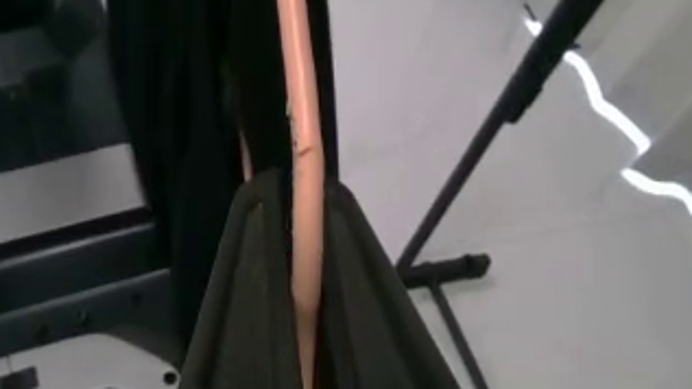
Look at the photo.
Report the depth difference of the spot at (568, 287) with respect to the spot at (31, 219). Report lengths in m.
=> It's 1.09 meters deeper.
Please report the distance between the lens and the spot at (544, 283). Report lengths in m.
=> It's roughly 1.47 meters from the lens.
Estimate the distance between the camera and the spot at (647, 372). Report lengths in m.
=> I'd estimate 1.40 meters.
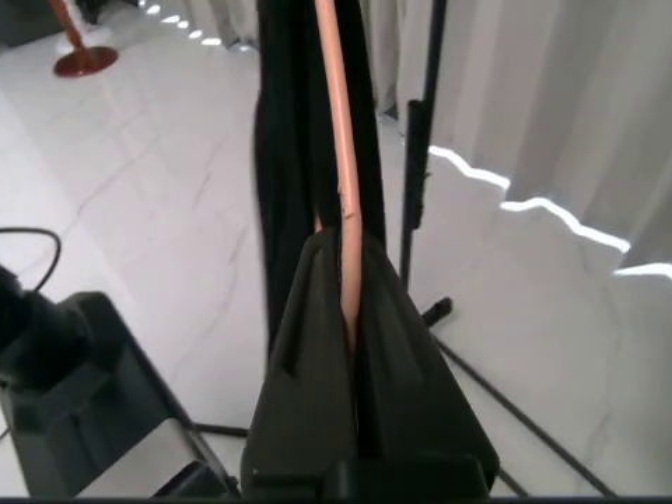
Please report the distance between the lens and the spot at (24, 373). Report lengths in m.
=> It's roughly 0.41 meters from the lens.
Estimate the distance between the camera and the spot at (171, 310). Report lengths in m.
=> I'd estimate 1.41 meters.
